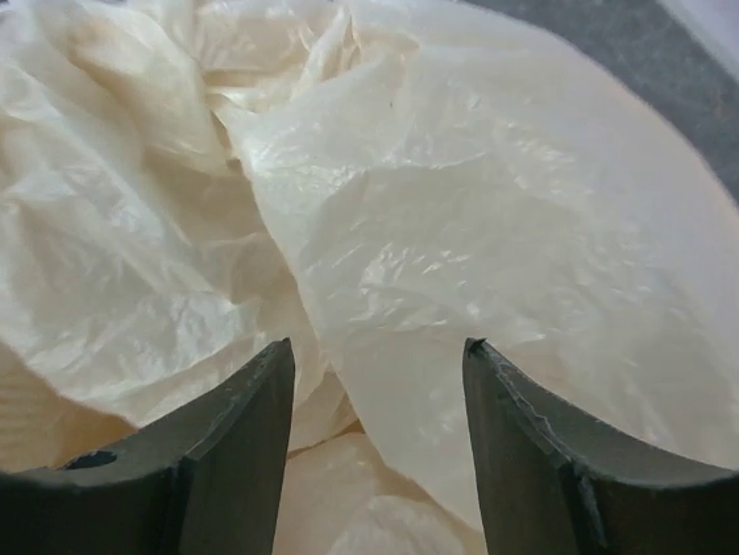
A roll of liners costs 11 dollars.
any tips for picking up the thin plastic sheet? Pinch a fold gently, avoid tearing it
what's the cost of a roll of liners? 11 dollars
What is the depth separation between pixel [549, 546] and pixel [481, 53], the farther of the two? My estimate is 7.4 cm.
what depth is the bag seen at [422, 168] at I'd say 14.0 cm.
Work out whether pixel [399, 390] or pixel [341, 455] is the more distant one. The more distant is pixel [341, 455].
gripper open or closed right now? It's open, with a gap between the two fingers.
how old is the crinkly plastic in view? Can't tell its age from a photo.
